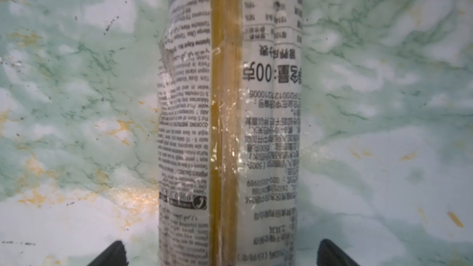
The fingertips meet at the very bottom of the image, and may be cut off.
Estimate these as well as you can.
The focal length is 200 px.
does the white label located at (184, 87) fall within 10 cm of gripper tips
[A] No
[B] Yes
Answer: [B]
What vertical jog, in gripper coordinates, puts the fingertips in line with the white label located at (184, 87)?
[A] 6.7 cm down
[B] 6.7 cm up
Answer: [B]
